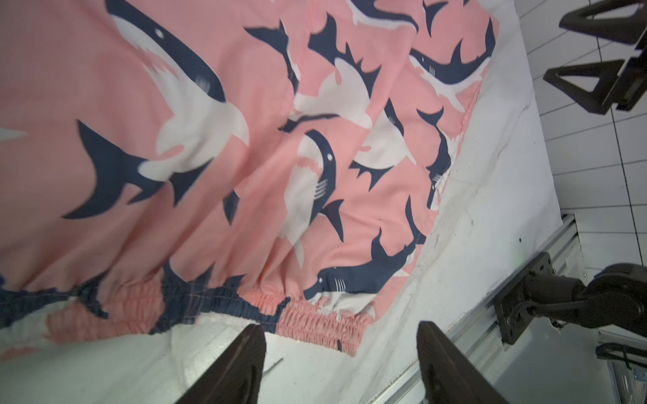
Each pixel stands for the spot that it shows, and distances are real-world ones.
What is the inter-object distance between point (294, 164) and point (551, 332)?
595mm

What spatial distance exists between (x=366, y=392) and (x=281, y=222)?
0.184 meters

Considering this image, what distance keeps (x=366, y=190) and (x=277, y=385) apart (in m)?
0.180

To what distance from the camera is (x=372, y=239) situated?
0.235 m

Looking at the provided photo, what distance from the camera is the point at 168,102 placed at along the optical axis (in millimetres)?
152

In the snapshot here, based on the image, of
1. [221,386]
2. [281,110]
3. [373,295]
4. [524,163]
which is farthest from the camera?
[524,163]

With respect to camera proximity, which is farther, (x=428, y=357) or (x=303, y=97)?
(x=303, y=97)

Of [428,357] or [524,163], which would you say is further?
[524,163]

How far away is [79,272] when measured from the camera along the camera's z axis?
0.410ft

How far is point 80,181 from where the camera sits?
0.423 ft

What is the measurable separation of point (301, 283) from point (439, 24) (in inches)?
14.58

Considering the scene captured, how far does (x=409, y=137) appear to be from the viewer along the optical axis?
0.910ft

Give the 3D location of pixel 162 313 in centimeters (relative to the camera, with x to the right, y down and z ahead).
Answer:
(-10.5, 6.7, 14.3)

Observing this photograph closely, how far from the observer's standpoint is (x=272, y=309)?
0.597 feet

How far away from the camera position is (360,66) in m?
0.236

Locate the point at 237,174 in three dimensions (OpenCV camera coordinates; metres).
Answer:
(-0.069, -0.019, 0.173)

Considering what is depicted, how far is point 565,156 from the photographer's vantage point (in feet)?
1.736

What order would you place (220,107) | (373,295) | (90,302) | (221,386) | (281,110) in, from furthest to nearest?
(373,295)
(281,110)
(220,107)
(90,302)
(221,386)

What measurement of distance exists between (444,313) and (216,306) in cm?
27.6

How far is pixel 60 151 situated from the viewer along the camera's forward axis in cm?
12.7

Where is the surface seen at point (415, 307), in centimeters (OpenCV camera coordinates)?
(10.3, 11.8, 26.9)

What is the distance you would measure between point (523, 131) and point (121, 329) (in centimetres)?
64.4

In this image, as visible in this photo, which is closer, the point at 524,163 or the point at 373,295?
the point at 373,295
